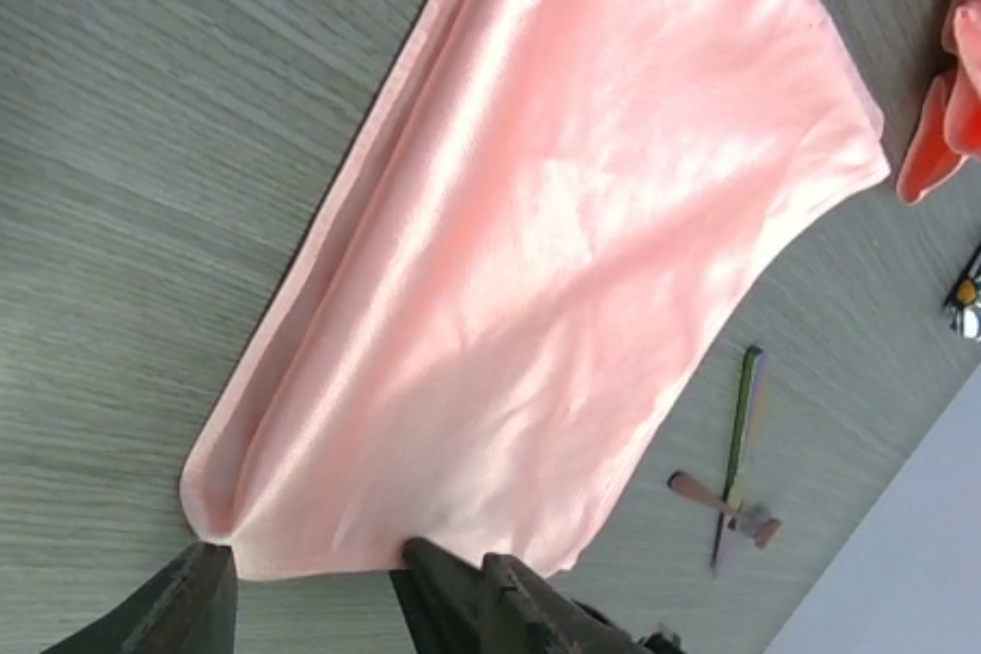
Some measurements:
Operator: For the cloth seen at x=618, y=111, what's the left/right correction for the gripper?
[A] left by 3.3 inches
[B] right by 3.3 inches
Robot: [B] right by 3.3 inches
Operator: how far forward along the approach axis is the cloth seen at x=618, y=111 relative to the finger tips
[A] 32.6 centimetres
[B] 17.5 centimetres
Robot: [B] 17.5 centimetres
